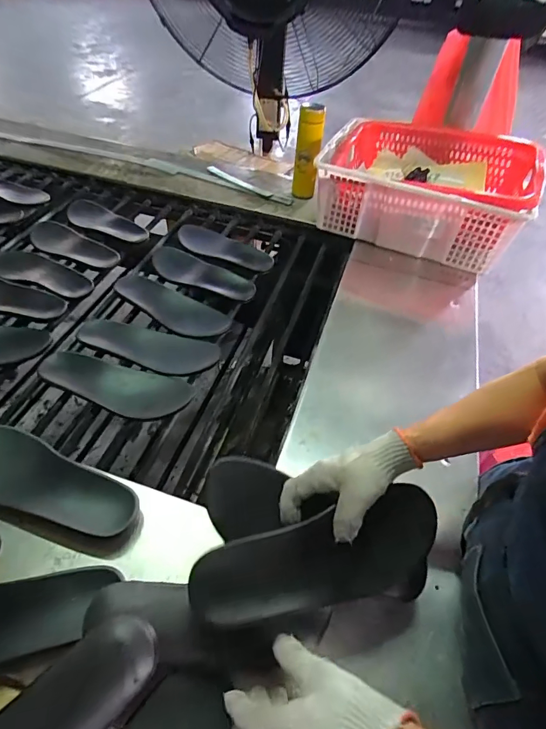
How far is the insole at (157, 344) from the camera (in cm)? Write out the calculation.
Endpoints: (77, 332), (215, 364)
True size ~ 26.5 cm
Apparent size = sqrt((215 - 77)**2 + (364 - 332)**2) = 142 px
Focal length ~ 410 px
Depth = focal length * true size / apparent size = 410 * 26.5 / 142 = 76.5 cm
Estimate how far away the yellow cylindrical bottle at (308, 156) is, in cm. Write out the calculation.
Endpoints: (314, 103), (301, 200)
True size ~ 25.0 cm
Apparent size = sqrt((314 - 301)**2 + (200 - 103)**2) = 98 px
Depth = focal length * true size / apparent size = 410 * 25.0 / 98 = 104.6 cm
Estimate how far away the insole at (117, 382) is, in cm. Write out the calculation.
Endpoints: (37, 370), (186, 406)
True size ~ 26.2 cm
Apparent size = sqrt((186 - 37)**2 + (406 - 370)**2) = 153 px
Depth = focal length * true size / apparent size = 410 * 26.2 / 153 = 70.2 cm
